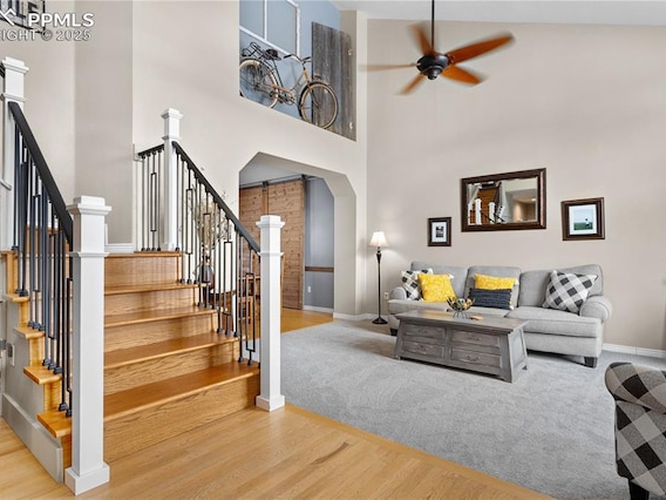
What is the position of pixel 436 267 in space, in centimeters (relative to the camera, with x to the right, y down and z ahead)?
(153, 25, 581)

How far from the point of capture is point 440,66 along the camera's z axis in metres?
3.18

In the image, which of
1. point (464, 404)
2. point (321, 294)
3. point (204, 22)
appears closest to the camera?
point (464, 404)

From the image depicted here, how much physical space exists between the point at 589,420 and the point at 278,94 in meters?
4.91

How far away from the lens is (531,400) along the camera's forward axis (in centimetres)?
300

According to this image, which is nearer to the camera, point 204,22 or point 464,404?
point 464,404

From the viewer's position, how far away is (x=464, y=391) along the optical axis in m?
3.18

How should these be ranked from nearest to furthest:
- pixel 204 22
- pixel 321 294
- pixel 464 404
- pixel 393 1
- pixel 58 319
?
pixel 58 319 < pixel 464 404 < pixel 204 22 < pixel 393 1 < pixel 321 294

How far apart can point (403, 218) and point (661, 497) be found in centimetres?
491

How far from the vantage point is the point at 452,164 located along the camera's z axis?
5867 mm

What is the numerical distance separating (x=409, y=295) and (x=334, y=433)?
333 centimetres

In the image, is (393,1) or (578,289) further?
(393,1)

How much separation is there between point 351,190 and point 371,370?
3539 millimetres

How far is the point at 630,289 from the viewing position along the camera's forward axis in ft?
14.9

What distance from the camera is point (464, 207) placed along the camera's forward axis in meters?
5.73

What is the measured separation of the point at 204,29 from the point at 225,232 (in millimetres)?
2253

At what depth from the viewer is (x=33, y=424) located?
1961 millimetres

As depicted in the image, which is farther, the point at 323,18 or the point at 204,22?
the point at 323,18

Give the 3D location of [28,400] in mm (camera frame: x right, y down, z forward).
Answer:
(-1632, 808, 2054)

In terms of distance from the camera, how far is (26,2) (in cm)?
372

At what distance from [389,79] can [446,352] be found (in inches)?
185

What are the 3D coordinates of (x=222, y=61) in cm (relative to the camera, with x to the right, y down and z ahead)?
(-128, -216, 446)

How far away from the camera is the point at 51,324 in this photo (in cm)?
216
